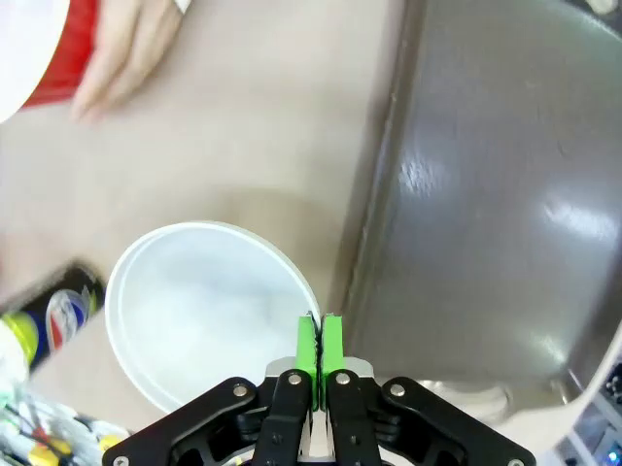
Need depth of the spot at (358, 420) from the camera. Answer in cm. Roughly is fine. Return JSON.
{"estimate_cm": 9}
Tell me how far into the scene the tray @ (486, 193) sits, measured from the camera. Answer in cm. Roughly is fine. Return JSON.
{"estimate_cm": 23}
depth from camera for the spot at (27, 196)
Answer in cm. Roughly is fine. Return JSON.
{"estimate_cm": 23}
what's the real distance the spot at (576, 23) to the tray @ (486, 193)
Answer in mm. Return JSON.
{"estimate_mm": 169}
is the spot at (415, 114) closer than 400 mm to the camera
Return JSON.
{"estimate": true}
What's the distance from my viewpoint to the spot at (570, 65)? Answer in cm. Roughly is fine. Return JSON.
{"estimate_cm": 19}
